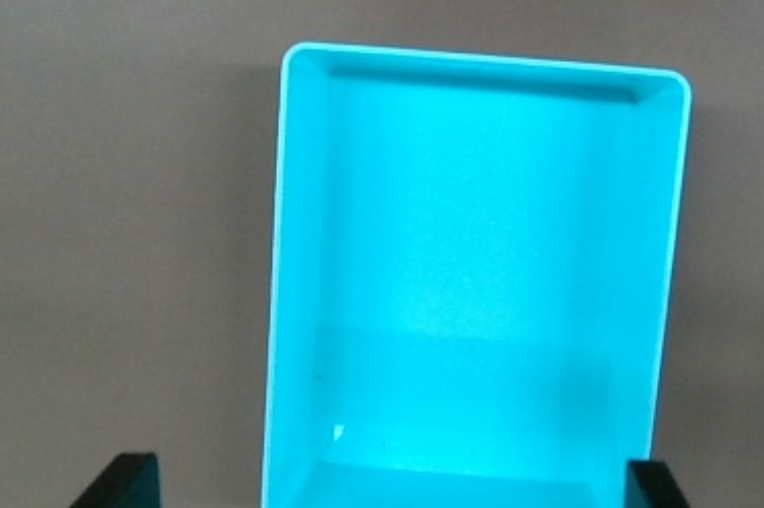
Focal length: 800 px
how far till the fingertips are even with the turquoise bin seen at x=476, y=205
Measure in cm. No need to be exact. 42
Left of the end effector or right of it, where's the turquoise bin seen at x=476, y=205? right
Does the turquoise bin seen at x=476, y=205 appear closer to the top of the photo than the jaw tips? yes
